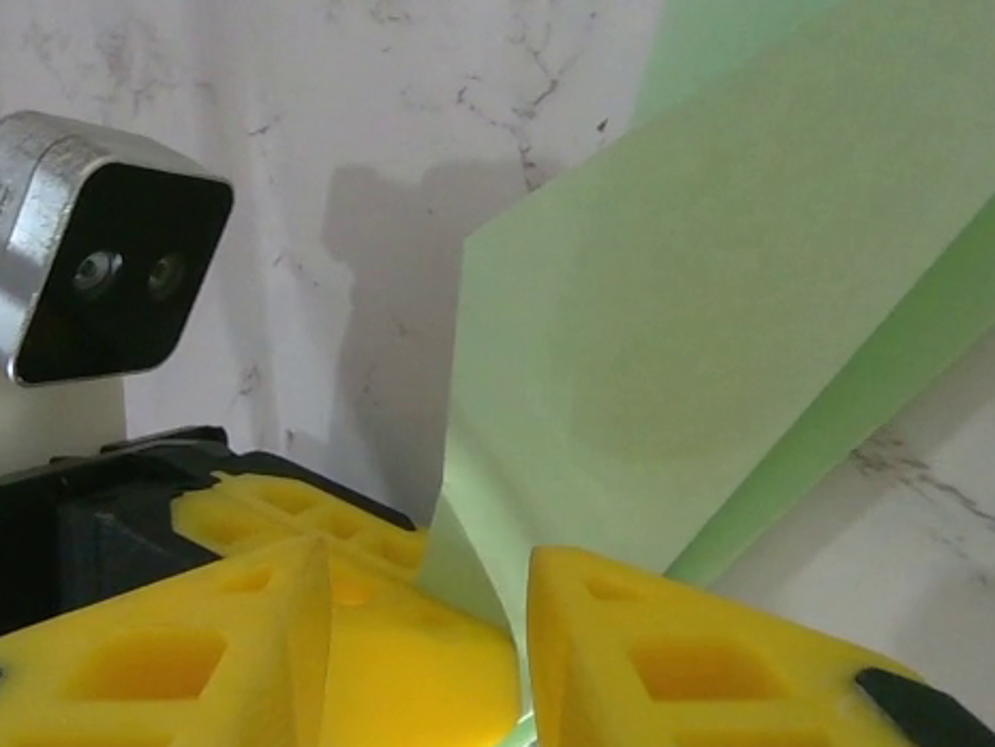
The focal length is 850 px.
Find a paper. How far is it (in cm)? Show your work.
Location: (670, 300)
Endpoints: (663, 110), (891, 311)
Size in pixels = √((891 - 663)² + (311 - 110)²) = 304 px
Physical size ≈ 4.1 cm
Depth = focal length · physical size / size in pixels = 850 · 4.1 / 304 = 11.5 cm
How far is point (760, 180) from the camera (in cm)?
10.9
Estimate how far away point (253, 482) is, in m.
0.160
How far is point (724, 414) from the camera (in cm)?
11.3
